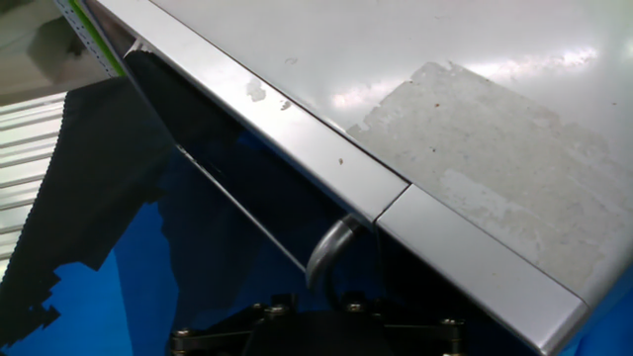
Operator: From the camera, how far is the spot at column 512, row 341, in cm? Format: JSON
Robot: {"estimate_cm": 15.9}
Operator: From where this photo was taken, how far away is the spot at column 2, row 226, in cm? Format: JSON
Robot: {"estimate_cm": 57.8}
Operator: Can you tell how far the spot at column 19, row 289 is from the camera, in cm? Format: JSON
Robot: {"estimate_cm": 51.8}
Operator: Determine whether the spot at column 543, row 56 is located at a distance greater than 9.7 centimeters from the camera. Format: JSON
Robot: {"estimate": true}
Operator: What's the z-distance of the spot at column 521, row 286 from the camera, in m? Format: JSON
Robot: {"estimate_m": 0.163}
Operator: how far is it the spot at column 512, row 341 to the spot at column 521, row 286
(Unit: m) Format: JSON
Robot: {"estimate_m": 0.020}
